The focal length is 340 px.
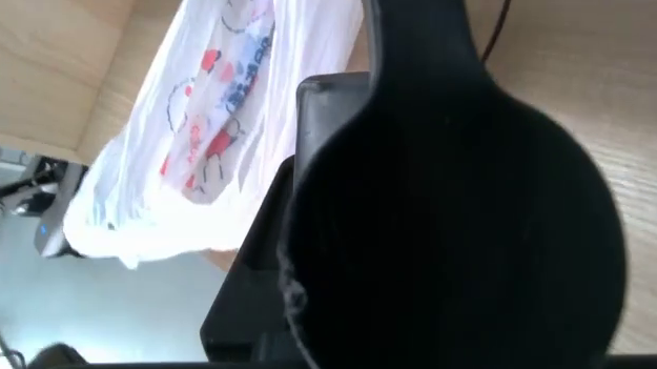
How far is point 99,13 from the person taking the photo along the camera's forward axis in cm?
55.8

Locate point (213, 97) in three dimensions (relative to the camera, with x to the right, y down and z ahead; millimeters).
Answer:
(-140, -107, 418)

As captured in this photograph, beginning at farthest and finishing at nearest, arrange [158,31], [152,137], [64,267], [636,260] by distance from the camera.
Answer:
[64,267], [158,31], [152,137], [636,260]

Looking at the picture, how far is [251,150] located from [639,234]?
1.197 feet

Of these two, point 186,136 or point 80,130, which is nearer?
point 186,136

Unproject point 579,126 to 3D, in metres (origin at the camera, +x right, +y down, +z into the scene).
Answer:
(0.206, -0.047, 0.278)

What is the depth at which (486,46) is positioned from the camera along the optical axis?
327 millimetres

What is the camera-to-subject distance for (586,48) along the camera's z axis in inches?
11.42

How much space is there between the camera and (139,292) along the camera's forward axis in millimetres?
1475

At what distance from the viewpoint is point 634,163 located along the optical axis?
10.11 inches

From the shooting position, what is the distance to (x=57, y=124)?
0.576 meters

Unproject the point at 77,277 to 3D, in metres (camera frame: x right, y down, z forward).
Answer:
(-1.259, 0.464, 1.702)

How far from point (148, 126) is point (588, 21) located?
0.425 meters

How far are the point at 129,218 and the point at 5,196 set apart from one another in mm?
1686

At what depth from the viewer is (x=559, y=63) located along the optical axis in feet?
0.971

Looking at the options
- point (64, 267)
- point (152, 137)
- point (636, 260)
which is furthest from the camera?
point (64, 267)

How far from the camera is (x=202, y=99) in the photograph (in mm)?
405

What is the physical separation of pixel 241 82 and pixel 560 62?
339mm

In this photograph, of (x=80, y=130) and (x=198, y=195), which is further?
(x=80, y=130)

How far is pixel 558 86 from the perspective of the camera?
0.958 feet

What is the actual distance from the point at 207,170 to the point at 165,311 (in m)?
1.199

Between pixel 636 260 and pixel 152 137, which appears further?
pixel 152 137

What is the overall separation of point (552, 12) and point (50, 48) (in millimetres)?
682
